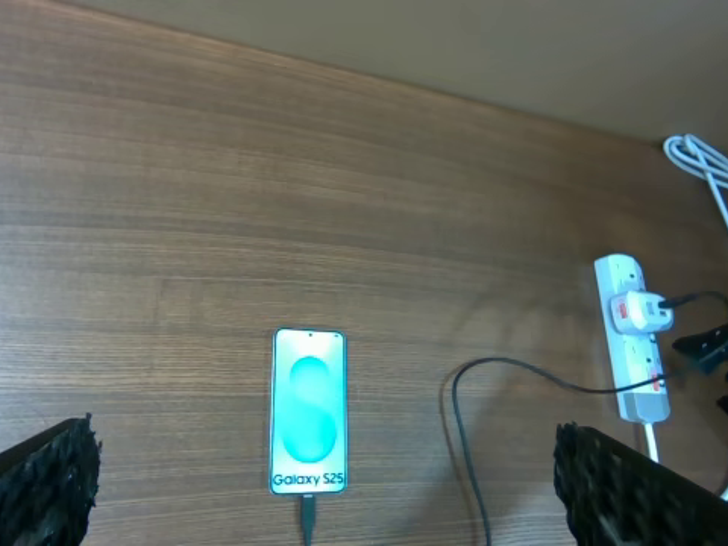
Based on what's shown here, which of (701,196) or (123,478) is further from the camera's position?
(701,196)

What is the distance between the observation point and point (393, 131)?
1.967ft

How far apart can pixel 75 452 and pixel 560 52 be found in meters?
0.661

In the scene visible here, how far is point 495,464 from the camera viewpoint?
51.4 centimetres

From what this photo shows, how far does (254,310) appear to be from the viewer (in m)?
0.464

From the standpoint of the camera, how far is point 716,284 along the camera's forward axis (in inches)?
29.69

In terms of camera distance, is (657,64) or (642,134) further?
(642,134)

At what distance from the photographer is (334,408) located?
45.8 cm

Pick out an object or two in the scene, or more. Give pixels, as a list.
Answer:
- white cable (715, 169)

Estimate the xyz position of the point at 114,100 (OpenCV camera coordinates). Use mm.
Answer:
(-248, -171, 472)

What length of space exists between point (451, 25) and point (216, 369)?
1.458 ft

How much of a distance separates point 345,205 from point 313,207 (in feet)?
0.123

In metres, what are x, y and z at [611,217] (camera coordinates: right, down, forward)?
(0.347, -0.078, 0.708)

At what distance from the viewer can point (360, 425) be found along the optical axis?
470 millimetres

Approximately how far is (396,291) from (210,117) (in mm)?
270

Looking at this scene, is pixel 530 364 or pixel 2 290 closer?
pixel 2 290

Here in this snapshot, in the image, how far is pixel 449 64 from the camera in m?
0.609

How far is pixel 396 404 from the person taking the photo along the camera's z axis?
0.491 metres
